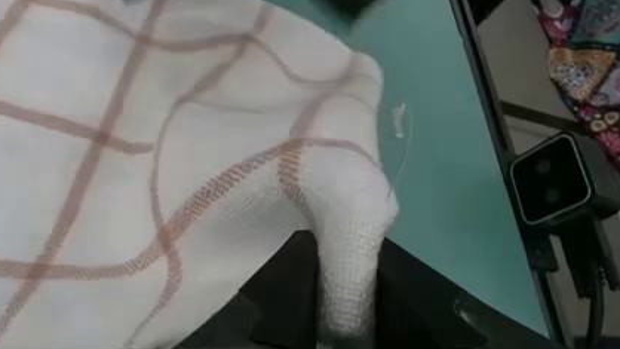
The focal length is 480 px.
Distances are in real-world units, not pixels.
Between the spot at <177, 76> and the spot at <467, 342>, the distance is 7.9 inches.
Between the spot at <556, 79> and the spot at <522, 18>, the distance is 14.7 inches.
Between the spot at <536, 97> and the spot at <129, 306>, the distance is 89.2 inches.
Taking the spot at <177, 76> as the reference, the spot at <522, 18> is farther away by 88.9 inches.
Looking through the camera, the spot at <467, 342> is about 2.4 inches away.
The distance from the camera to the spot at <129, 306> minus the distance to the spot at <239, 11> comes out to -3.6 inches.
